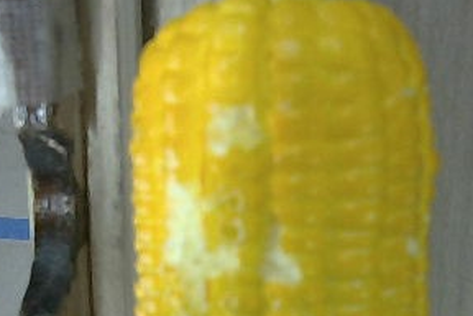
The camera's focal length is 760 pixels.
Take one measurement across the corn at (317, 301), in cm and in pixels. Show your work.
Physical span ≈ 5.0 cm
Edges: (137, 301), (426, 301)
Apparent span = 426 − 137 = 289 px
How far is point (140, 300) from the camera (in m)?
0.13
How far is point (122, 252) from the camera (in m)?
0.18
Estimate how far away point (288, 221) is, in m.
0.12
